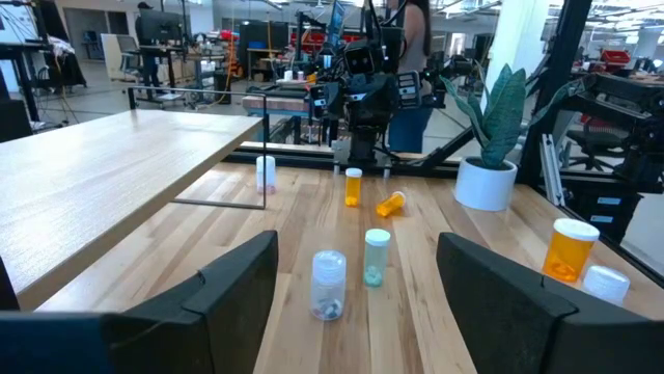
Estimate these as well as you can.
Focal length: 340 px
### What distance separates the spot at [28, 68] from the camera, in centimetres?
364.4

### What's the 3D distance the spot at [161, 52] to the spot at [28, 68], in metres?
1.354

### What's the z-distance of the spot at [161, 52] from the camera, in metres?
4.208

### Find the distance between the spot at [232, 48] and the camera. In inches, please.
163.2

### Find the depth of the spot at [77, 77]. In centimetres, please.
429.5

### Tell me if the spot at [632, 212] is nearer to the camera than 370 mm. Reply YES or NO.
NO

